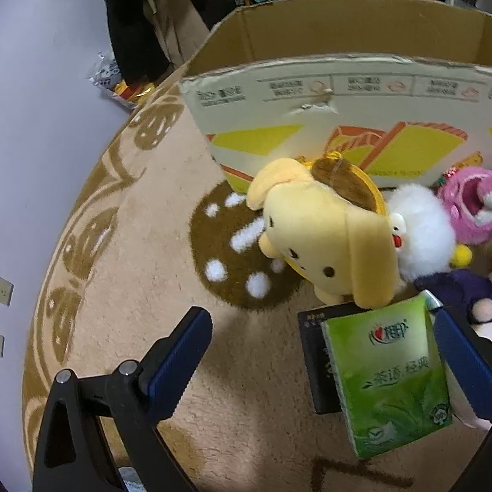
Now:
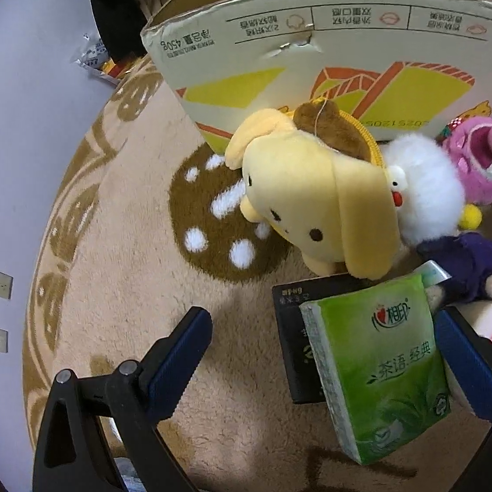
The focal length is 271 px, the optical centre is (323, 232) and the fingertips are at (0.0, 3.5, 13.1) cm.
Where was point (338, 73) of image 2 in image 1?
[350, 130]
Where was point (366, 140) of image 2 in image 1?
[373, 193]
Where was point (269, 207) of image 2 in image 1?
[288, 246]
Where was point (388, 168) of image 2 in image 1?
[390, 215]
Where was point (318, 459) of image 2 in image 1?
[322, 469]
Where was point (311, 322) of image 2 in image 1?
[326, 342]
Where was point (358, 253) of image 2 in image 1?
[363, 287]
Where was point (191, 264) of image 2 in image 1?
[210, 292]
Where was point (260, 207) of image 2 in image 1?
[280, 246]
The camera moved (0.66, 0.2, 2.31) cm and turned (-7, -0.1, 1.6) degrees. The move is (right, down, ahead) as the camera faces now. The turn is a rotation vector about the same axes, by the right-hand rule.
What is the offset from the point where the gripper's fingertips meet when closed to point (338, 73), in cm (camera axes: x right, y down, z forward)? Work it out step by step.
In image 1: (350, 130)
Lens distortion: too large to triangulate
Estimated depth ≈ 11.8 cm
Right of the camera ≈ 0.8 cm
Down from the camera ≈ -7.9 cm
Offset = (right, down, depth) - fingertips = (0.8, -7.9, 11.8) - (0.0, 3.5, 13.1) = (0.8, -11.4, -1.3) cm
Would closing now pinch that exact spot? no
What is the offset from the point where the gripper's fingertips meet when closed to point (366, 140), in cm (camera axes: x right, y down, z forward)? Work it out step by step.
In image 1: (373, 193)
Lens distortion: too large to triangulate
Estimated depth ≈ 11.2 cm
Right of the camera ≈ 1.9 cm
Down from the camera ≈ -4.0 cm
Offset = (right, down, depth) - fingertips = (1.9, -4.0, 11.2) - (0.0, 3.5, 13.1) = (1.9, -7.5, -1.9) cm
Would closing now pinch that exact spot? no
